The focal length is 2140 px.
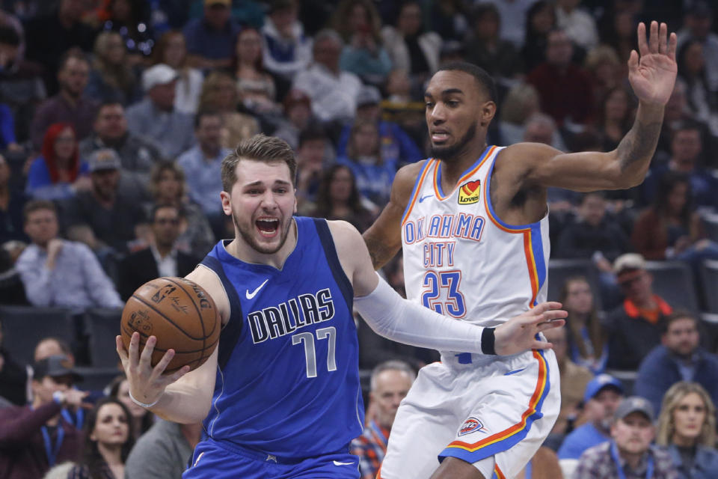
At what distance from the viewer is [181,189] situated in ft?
60.0

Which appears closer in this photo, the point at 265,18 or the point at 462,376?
the point at 462,376

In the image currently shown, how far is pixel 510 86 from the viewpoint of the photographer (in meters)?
25.7

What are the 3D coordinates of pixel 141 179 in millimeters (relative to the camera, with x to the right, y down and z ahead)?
(-1932, -529, 19062)

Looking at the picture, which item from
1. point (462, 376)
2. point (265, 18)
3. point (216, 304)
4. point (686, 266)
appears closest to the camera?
point (216, 304)

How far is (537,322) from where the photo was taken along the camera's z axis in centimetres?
877

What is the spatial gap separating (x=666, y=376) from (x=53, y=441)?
5.67 meters

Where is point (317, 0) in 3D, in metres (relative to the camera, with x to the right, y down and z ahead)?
(-0.52, -2.97, 26.66)

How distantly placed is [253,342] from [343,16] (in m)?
17.2

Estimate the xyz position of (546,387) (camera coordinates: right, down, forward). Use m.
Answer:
(0.81, 0.64, 9.23)

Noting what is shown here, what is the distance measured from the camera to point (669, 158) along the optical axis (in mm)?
25062

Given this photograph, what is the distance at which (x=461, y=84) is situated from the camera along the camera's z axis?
32.0ft

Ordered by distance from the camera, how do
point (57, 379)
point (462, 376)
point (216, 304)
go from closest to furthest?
point (216, 304), point (462, 376), point (57, 379)

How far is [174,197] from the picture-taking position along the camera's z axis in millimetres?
18219

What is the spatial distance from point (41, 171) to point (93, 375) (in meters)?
3.50

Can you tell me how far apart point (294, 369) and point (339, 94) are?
15.6 meters

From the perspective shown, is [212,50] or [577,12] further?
[577,12]

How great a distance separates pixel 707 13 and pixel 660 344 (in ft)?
37.7

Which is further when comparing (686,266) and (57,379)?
(686,266)

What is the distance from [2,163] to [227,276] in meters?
9.68

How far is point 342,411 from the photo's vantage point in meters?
7.97

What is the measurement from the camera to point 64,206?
58.2 feet

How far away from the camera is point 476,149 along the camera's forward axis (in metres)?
9.84
